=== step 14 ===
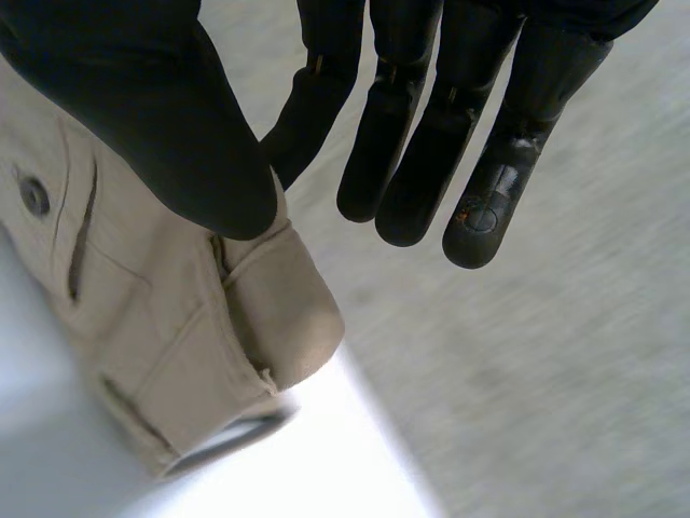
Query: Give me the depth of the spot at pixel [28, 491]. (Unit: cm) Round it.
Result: 20 centimeters
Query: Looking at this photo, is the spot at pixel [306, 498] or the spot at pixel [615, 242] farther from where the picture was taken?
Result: the spot at pixel [615, 242]
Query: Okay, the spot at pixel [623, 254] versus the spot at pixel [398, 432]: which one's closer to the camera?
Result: the spot at pixel [623, 254]
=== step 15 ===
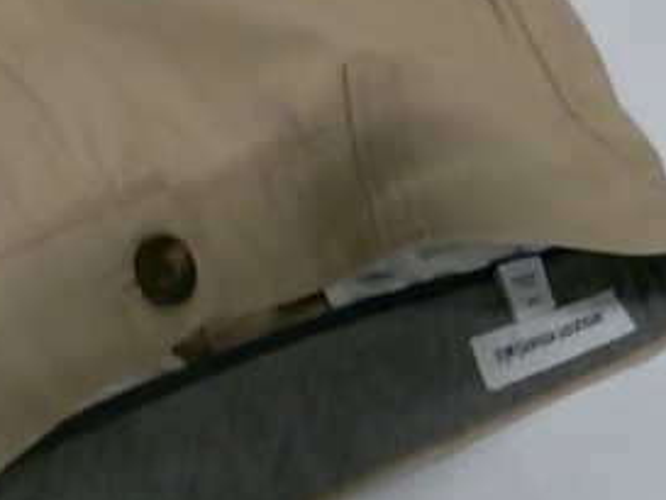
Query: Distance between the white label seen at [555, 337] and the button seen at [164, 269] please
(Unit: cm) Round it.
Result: 14 centimeters
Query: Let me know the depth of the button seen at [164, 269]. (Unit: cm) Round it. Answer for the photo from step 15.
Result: 24 centimeters
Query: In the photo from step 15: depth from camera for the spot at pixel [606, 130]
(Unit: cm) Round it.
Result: 35 centimeters
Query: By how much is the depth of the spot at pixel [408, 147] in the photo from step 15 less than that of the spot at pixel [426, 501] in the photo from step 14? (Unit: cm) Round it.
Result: 27 centimeters
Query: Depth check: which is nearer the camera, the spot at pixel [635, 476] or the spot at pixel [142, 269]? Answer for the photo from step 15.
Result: the spot at pixel [142, 269]
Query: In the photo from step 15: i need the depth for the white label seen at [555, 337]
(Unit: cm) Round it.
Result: 31 centimeters
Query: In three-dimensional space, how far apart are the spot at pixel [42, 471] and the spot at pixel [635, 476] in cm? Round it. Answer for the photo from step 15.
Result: 18 centimeters
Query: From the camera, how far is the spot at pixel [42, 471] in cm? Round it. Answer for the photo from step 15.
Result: 21 centimeters
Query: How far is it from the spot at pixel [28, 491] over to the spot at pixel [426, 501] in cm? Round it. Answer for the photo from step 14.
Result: 51 centimeters
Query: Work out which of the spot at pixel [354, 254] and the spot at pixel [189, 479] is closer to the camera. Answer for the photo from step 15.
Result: the spot at pixel [189, 479]
